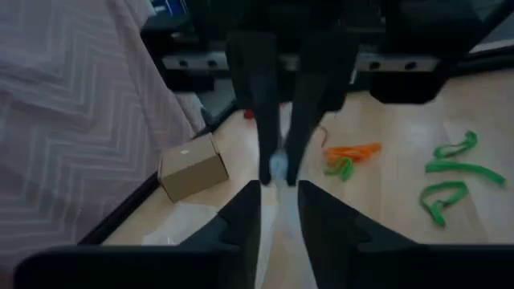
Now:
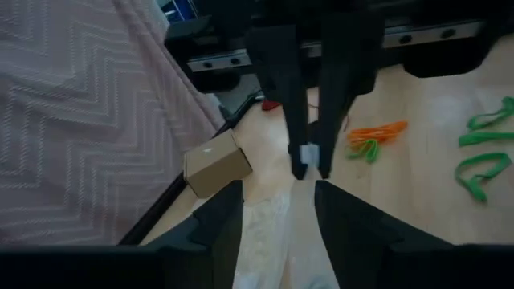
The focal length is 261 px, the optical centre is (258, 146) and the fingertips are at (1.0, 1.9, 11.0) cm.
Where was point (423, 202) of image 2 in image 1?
[390, 222]
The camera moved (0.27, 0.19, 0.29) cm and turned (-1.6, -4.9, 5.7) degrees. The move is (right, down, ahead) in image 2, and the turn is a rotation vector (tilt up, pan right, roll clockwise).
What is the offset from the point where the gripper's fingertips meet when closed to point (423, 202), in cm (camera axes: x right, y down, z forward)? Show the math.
Same point in image 1: (390, 222)
Lens distortion: small
Corrected for the turn = (390, 222) rotated by (1.6, 4.9, -5.7) degrees = (425, 203)
Shift in x = 425 − 423 = 2 px, too small to triangulate
Estimated depth ≈ 25.6 cm
Right of the camera ≈ 16.4 cm
Down from the camera ≈ 5.6 cm
Offset = (right, down, depth) − fingertips = (16.4, 5.6, 25.6) − (1.0, 1.9, 11.0) = (15.4, 3.7, 14.6) cm
Between the fingers? no
